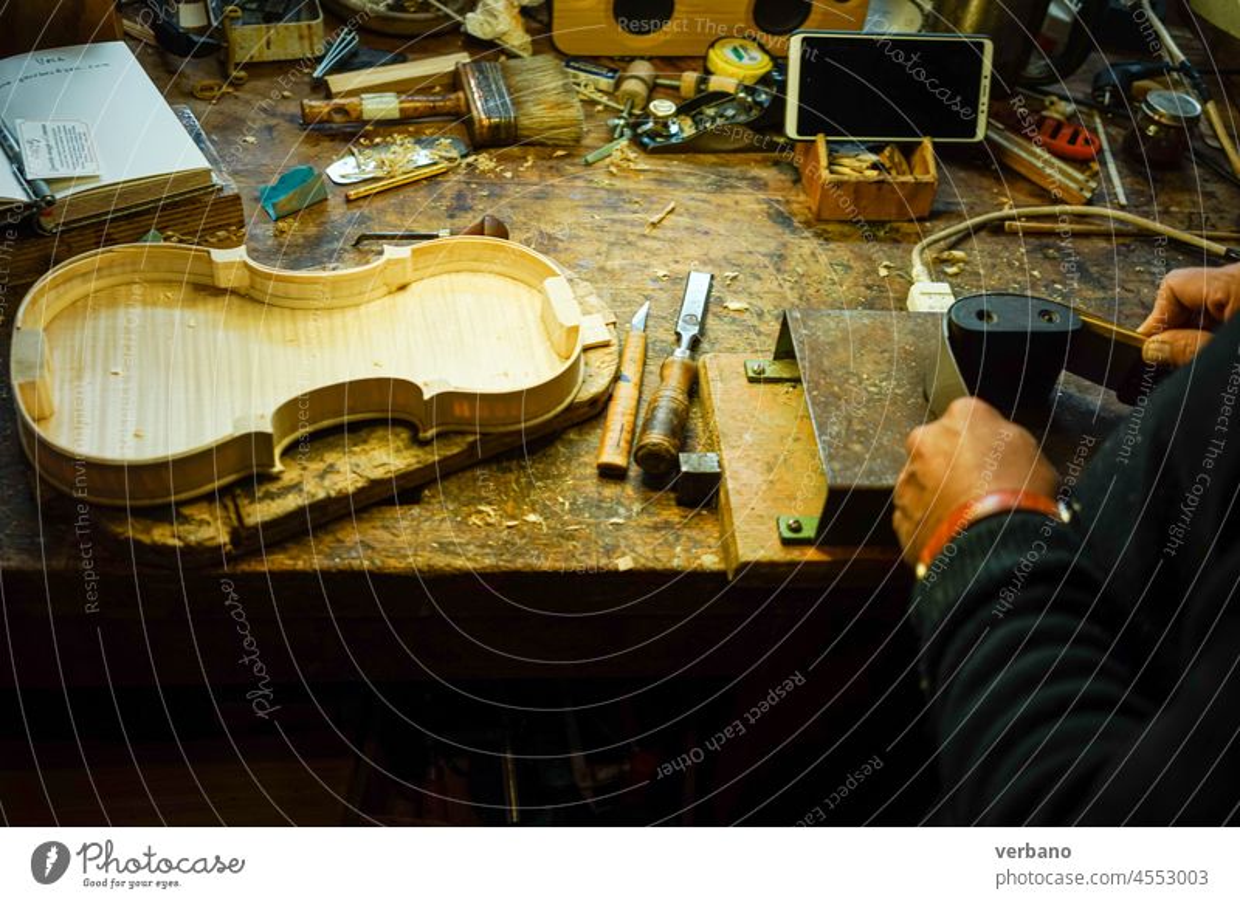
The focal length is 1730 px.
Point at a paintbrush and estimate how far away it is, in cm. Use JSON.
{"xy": [481, 103], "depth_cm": 140.0}
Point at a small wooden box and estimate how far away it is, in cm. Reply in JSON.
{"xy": [867, 188], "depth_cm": 135.3}
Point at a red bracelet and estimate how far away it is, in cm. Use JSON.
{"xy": [981, 513], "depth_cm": 98.0}
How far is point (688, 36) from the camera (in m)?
1.534
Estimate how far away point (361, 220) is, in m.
1.312
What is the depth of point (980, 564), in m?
0.941
